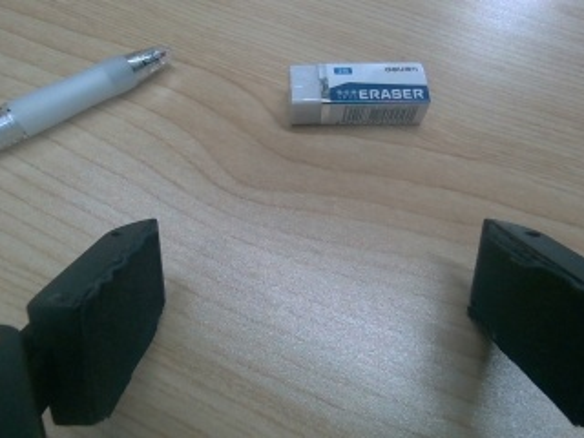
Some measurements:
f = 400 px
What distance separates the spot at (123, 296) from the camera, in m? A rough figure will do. about 0.07 m
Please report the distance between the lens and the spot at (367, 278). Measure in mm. about 109 mm
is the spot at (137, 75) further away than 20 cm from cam no
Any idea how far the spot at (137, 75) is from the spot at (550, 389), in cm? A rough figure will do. about 14 cm
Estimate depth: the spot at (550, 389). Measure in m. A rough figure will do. about 0.07 m
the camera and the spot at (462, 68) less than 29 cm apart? yes
